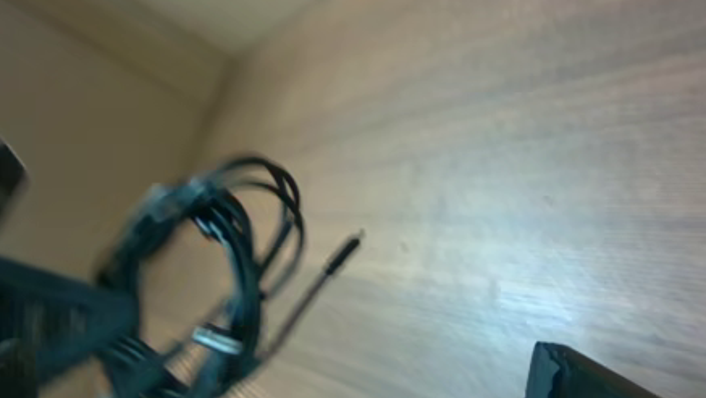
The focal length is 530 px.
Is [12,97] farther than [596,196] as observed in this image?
Yes

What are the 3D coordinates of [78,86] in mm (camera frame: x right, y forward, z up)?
(-464, 826, 190)

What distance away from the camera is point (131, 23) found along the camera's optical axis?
872mm

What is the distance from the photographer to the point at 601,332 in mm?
278

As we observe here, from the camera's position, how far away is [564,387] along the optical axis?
9.1 cm

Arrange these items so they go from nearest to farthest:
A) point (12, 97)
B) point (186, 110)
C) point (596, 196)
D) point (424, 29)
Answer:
point (596, 196) < point (424, 29) < point (12, 97) < point (186, 110)

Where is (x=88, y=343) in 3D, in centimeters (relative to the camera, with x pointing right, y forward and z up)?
(-11.2, 21.1, -6.1)

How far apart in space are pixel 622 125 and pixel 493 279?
115 mm

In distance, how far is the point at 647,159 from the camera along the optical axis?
29.6 centimetres

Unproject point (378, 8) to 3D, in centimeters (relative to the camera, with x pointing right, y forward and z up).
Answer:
(2.8, 59.6, 21.7)

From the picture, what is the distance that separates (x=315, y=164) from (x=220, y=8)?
1.406ft

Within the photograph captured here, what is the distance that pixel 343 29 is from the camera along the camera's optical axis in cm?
64.7

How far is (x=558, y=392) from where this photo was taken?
0.09m

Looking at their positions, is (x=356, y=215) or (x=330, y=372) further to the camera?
(x=356, y=215)

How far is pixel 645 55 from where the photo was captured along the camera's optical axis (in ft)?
1.05

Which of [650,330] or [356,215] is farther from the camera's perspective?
[356,215]

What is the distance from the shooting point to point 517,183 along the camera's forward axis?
0.35 metres

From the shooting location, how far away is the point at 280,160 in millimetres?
637

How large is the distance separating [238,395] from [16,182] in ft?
1.05

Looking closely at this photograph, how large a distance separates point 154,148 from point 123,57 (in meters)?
0.17

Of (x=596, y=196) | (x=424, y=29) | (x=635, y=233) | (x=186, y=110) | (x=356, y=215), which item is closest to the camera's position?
(x=635, y=233)

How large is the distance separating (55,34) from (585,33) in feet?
2.64
